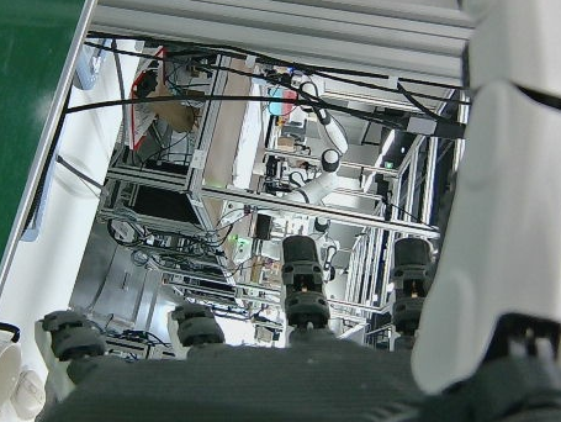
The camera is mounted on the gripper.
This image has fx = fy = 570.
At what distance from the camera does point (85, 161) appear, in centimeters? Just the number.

109.5

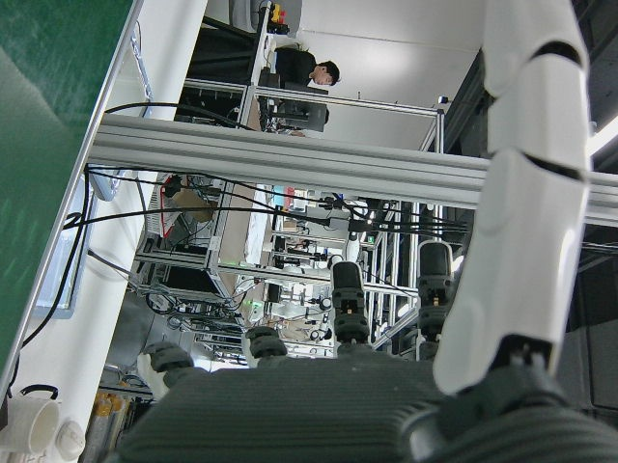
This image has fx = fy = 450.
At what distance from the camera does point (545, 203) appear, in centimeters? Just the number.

9.4

